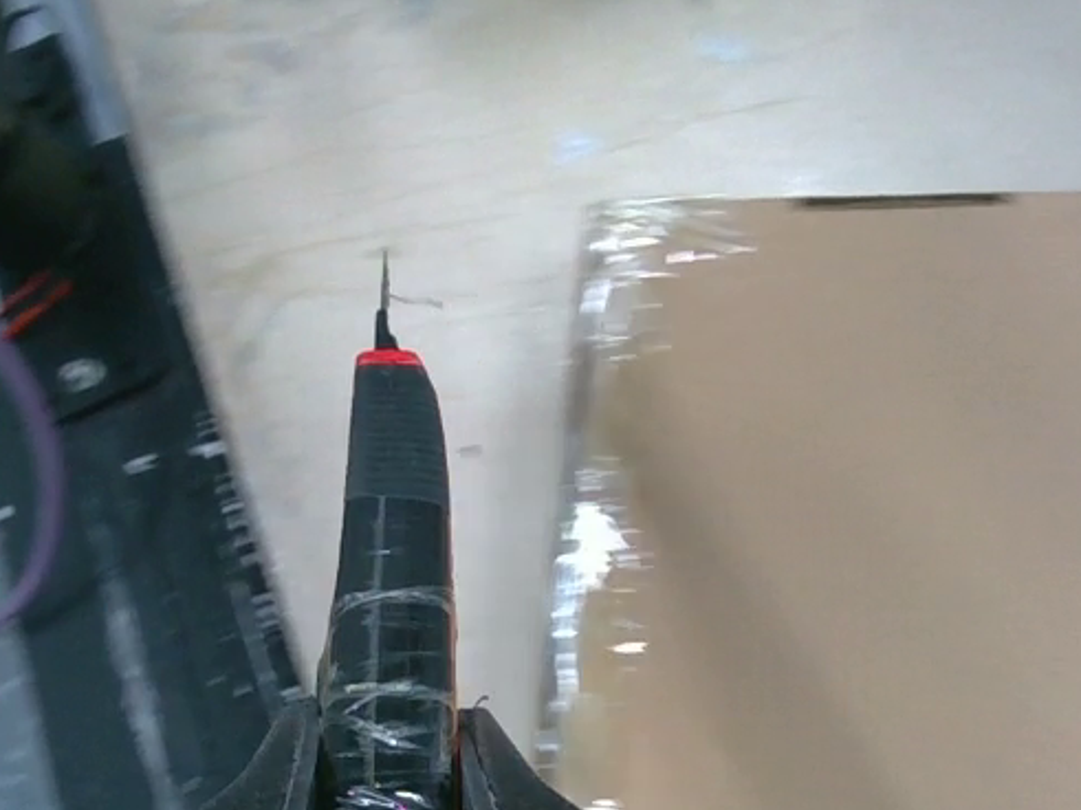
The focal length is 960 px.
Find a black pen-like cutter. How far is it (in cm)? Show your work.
Position in the image: (390, 529)
Opposite edges: (326, 644), (454, 644)
Span in the image = 454 - 326 = 128 px
True span ≈ 1.7 cm
Depth = focal length × true span / span in the image = 960 × 1.7 / 128 = 12.8 cm
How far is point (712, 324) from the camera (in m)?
0.30
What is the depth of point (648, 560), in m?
0.29
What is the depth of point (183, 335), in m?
0.42
